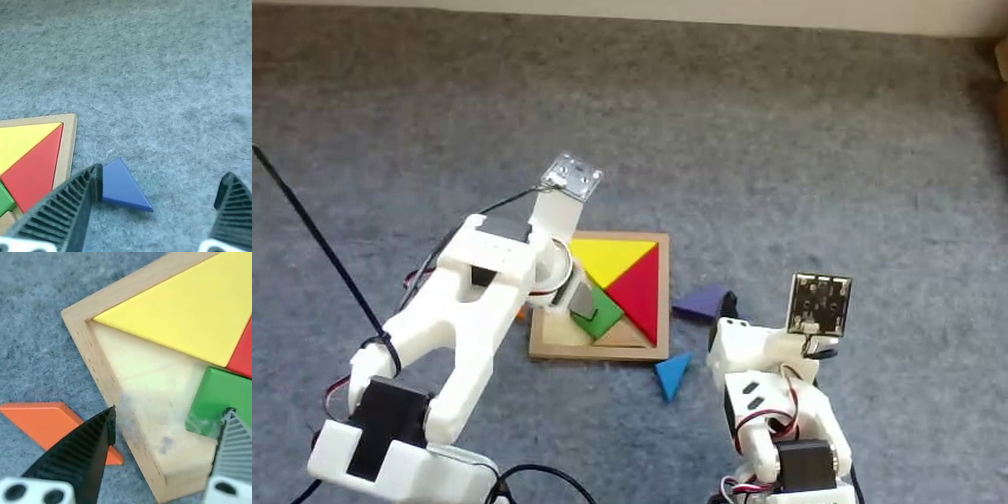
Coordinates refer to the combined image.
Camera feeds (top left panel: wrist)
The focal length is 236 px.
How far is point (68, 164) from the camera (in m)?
0.194
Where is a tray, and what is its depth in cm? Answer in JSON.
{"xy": [70, 136], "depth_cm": 20.6}
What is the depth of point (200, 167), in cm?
17.9
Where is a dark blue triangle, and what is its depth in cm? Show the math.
Location: (122, 185)
Edge pixels: (106, 202), (137, 182)
Size in pixels = √((137 − 106)² + (202 − 182)²) = 37 px
Real size ≈ 2.6 cm
Distance from the camera = focal length × real size ÷ size in pixels = 236 × 2.6 ÷ 37 = 16.6 cm
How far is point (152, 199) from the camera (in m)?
0.173
